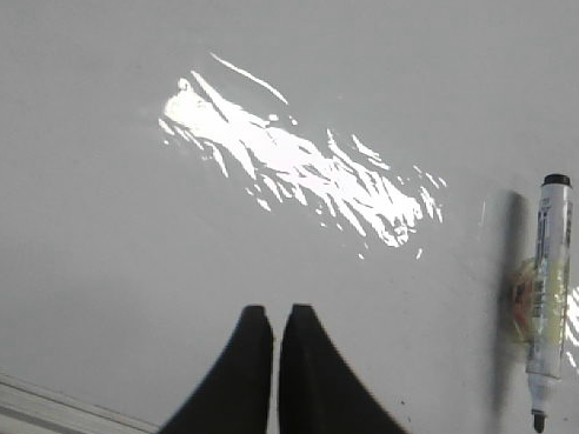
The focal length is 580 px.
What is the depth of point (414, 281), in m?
0.280
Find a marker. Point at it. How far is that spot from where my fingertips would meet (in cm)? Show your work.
Where the fingertips would meet: at (279, 347), depth ≈ 11.6 cm
Marker: at (556, 205), depth ≈ 30.4 cm
Ahead = object depth - fingertip depth = 30.4 - 11.6 = 18.8 cm
Right of the fingertips ≈ 14.4 cm
Down from the fingertips ≈ -2.1 cm
Total distance = √(ahead² + right² + down²) = √(18.8² + 14.4² + (-2.1)²) = 23.8 cm
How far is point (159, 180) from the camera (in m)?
0.233
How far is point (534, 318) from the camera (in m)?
0.287
